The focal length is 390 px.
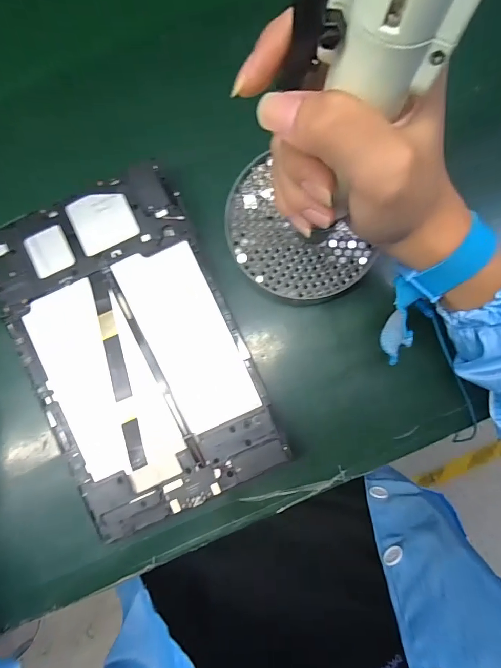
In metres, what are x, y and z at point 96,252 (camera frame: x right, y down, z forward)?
(-0.113, -0.054, 0.286)

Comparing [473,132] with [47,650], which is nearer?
[473,132]

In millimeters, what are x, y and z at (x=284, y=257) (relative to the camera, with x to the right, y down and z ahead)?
(24, -53, 304)

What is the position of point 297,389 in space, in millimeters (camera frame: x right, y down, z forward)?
(36, 48, 302)

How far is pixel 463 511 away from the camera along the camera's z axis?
97.2 centimetres

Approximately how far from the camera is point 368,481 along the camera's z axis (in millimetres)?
454

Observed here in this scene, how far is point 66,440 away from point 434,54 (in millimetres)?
279

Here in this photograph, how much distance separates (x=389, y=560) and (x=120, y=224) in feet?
1.171

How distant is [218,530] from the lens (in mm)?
280

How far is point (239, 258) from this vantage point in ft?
0.994

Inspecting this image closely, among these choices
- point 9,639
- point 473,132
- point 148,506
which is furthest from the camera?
point 9,639

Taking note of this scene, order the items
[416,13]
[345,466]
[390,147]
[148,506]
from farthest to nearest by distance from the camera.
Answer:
1. [345,466]
2. [148,506]
3. [390,147]
4. [416,13]

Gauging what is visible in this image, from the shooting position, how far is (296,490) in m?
0.286

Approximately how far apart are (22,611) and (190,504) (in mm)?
167

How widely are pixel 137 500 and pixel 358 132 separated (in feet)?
0.808

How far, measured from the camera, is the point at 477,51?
0.528m

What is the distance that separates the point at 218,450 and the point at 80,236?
183 millimetres

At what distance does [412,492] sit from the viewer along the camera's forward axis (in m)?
0.427

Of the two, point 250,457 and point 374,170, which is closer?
point 374,170

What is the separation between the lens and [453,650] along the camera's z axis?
237mm

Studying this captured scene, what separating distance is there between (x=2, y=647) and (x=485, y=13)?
1.524 m

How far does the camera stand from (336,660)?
0.405 metres

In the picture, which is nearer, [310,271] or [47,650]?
[310,271]
